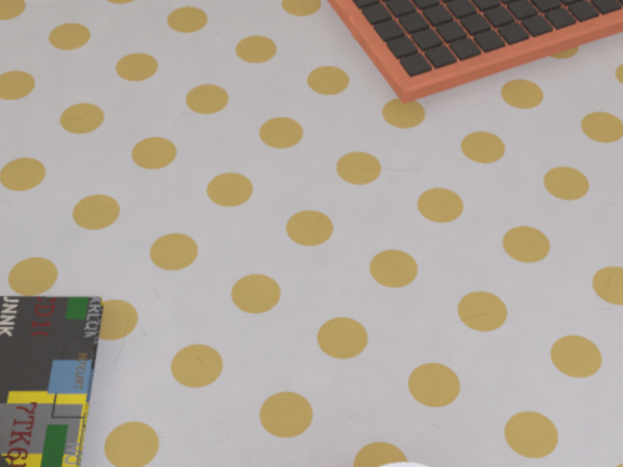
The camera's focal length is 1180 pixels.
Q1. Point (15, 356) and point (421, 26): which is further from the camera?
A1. Looks like point (421, 26).

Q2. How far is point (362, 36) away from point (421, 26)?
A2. It's about 4.1 cm.

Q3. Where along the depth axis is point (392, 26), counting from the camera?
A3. Roughly 80.5 cm from the viewpoint.

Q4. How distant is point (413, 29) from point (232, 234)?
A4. I get 20.6 cm.

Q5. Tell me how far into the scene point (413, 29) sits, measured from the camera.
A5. Its depth is about 80.4 cm.

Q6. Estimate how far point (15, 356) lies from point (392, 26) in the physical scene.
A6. I get 34.2 cm.

